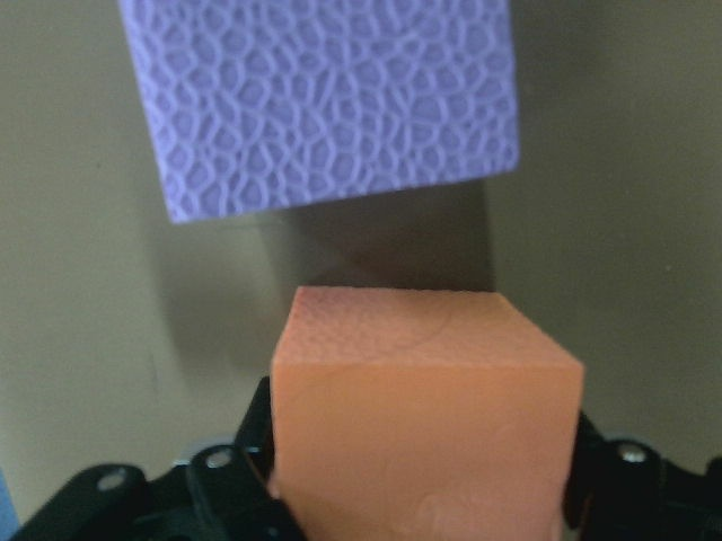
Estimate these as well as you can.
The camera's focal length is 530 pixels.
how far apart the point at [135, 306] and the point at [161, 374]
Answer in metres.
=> approximately 0.022 m
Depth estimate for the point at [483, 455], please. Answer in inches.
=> approximately 4.3 in
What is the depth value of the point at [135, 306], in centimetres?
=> approximately 15.2 cm
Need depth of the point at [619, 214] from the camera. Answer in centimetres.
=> approximately 15.5 cm
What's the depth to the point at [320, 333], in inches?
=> approximately 4.6 in
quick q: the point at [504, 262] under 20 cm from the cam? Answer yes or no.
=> yes
